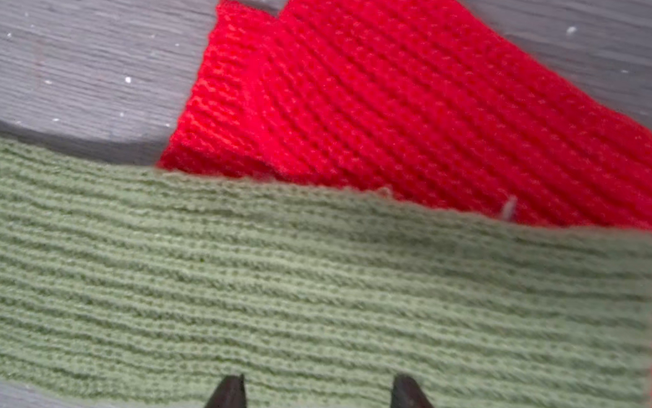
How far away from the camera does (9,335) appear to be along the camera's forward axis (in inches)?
7.72

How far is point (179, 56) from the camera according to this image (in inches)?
6.65

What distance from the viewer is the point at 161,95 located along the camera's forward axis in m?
0.173

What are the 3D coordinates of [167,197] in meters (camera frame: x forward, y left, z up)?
(0.175, 0.066, 0.003)

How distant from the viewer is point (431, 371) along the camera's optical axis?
176 mm

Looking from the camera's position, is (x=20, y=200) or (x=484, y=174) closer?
(x=484, y=174)

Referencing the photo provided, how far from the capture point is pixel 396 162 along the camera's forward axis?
15.9 cm

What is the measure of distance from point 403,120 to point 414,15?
0.038 m

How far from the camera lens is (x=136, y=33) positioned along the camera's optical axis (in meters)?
0.169

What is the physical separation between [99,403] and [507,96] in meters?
0.221

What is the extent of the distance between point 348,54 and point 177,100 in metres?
0.074

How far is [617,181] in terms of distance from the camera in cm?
15.5

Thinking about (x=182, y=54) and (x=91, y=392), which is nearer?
(x=182, y=54)

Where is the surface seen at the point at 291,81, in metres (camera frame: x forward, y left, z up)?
(0.158, 0.014, 0.045)

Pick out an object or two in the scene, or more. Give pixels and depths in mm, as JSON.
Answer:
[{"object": "red knit cloth", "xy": [396, 74], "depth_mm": 154}]

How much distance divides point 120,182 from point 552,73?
18.0cm

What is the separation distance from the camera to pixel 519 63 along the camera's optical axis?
0.500 ft
